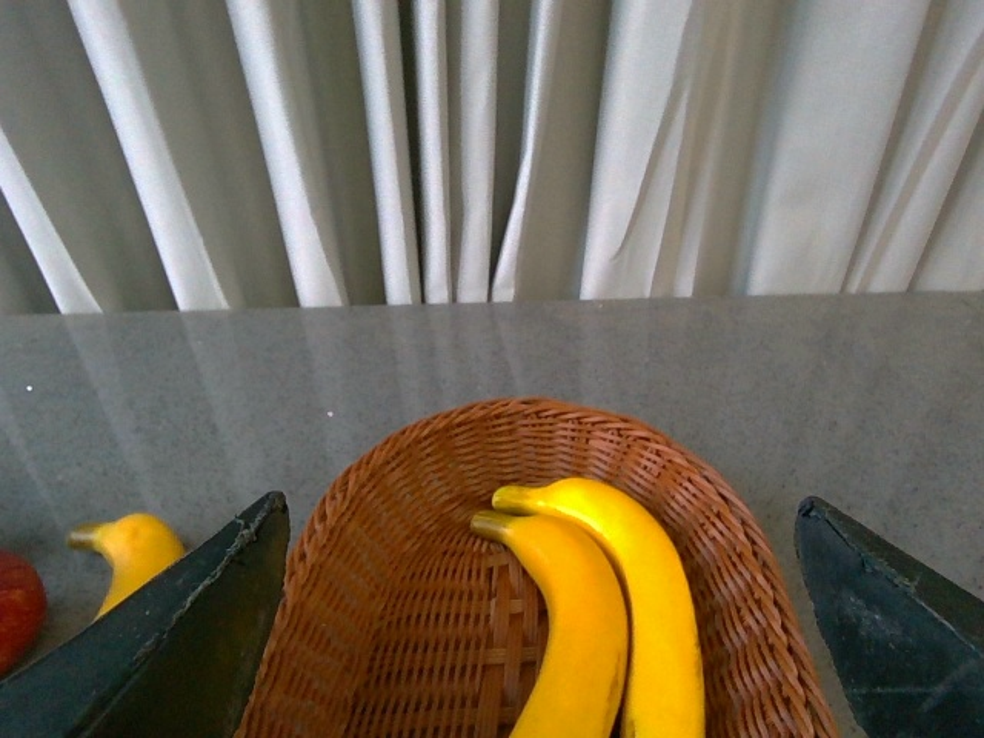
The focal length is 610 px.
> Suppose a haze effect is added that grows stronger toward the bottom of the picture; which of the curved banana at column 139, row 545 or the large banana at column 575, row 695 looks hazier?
the large banana
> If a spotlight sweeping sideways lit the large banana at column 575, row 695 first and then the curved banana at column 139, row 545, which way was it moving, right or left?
left
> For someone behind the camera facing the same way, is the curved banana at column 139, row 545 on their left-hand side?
yes
